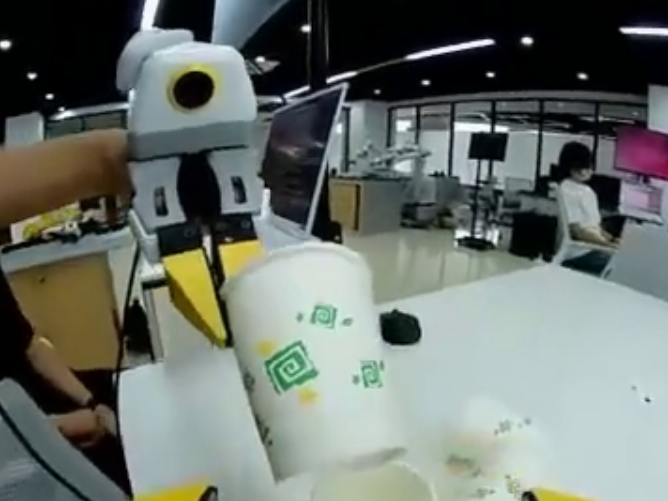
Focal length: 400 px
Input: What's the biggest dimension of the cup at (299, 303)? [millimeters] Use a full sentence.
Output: A ruler laid along the cup at (299, 303) would read about 80 mm.
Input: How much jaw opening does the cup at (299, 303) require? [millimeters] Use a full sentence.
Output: The width across the cup at (299, 303) works out to 54 mm.
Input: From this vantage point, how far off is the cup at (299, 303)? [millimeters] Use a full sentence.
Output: The cup at (299, 303) lies at roughly 141 mm from the camera.
